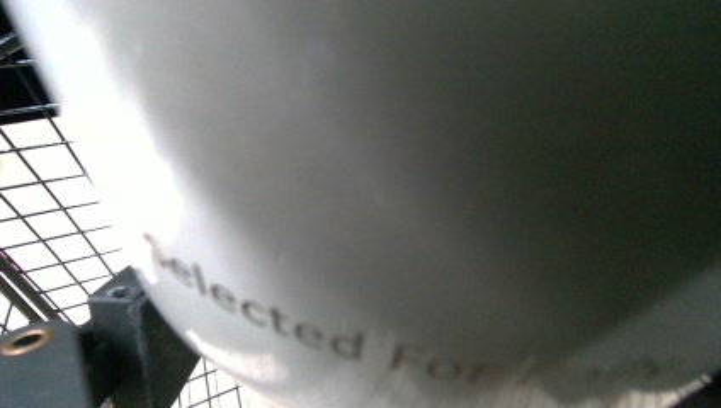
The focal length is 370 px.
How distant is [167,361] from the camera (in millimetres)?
71

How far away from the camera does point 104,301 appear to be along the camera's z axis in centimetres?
6.3

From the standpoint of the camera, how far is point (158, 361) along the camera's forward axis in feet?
0.225

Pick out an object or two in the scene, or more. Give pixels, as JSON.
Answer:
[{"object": "tumbler", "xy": [425, 170]}]

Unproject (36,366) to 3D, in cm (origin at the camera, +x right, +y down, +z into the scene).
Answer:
(-4.8, 2.4, 5.5)

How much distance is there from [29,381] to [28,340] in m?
0.010

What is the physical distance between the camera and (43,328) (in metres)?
0.062

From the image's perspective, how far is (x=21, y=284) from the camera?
143 mm

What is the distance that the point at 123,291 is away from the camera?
67 millimetres

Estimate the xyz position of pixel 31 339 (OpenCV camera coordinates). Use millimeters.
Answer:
(-54, 22, 60)

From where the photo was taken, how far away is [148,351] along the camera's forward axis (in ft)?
0.215

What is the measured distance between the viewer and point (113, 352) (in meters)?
0.065
